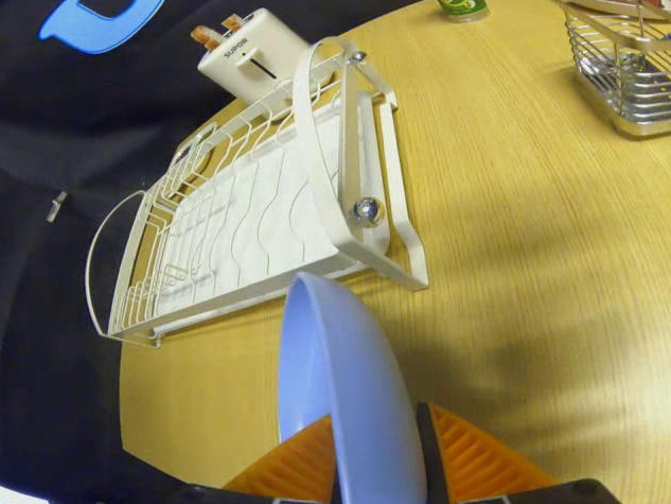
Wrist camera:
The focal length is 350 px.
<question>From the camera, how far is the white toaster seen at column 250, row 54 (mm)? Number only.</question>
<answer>358</answer>
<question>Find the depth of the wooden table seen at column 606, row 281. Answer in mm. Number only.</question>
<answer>154</answer>
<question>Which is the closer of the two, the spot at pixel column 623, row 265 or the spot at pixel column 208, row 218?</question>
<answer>spot at pixel column 623, row 265</answer>
